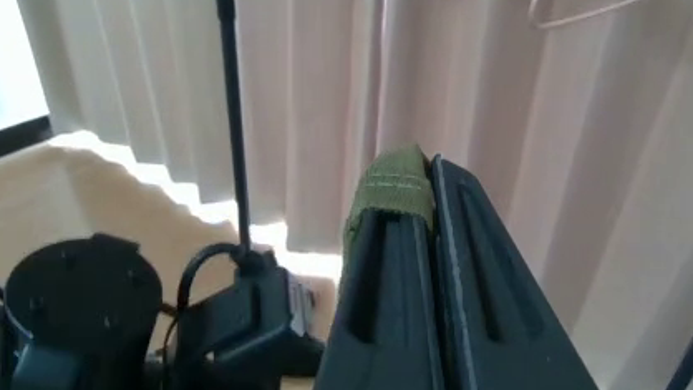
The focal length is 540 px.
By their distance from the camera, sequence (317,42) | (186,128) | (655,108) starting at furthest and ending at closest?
(186,128), (317,42), (655,108)

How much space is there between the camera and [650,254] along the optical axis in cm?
89.0

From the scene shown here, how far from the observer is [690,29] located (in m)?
0.696

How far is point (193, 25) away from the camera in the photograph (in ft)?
3.781

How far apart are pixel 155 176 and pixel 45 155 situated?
43.1 centimetres

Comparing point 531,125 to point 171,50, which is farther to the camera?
point 171,50

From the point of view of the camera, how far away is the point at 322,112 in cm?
107.4

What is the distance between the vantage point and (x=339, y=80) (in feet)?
3.380

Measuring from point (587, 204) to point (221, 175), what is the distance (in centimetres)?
88.3

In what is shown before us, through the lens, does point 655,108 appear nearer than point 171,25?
Yes

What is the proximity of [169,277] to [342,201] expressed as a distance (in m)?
0.457

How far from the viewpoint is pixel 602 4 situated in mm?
741

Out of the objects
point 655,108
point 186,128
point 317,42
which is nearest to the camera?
point 655,108

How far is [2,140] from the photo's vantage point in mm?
1757

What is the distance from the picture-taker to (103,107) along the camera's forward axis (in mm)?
1508

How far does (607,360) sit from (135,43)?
1.266 metres

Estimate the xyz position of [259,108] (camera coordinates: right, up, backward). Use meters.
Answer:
(-0.187, 0.188, -1.193)

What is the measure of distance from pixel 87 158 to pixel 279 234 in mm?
708

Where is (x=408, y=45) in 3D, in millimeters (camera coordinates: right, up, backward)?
(106, 252, -906)

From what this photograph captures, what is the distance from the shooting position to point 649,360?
0.997m

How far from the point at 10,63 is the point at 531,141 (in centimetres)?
167.0

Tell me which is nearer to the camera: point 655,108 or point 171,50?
point 655,108

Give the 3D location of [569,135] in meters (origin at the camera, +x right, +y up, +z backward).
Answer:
(0.367, 0.098, -0.861)
